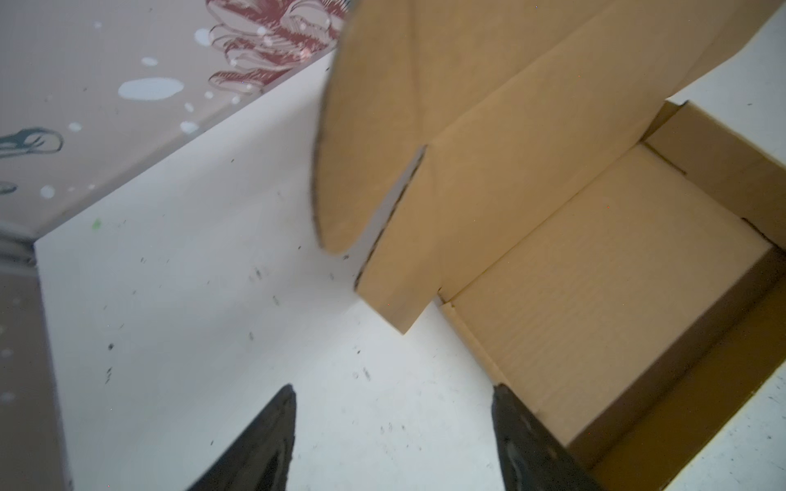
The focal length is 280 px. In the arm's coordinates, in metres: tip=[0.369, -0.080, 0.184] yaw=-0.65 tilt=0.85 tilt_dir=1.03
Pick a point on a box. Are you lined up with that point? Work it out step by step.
Box: pixel (588, 219)
Spot straight below the gripper: (414, 371)
Gap right in the image ≈ 0.179 m
Gap up in the image ≈ 0.132 m
Image right, in the arm's axes = (cos(yaw), sin(yaw)) = (cos(-0.65), sin(-0.65)) = (0.796, -0.605)
Image up, in the arm's axes = (-sin(yaw), cos(yaw)) = (0.605, 0.796)
Move = gap right × image right + gap up × image up = 0.179 × (0.796, -0.605) + 0.132 × (0.605, 0.796) = (0.222, -0.003) m
Goal = tip + move = (0.369, -0.080) + (0.222, -0.003) = (0.591, -0.083) m
Length of the move = √(0.222² + (-0.003)²) = 0.222 m
Lined up (within 0.02 m)? 0.222 ≥ 0.02, so no
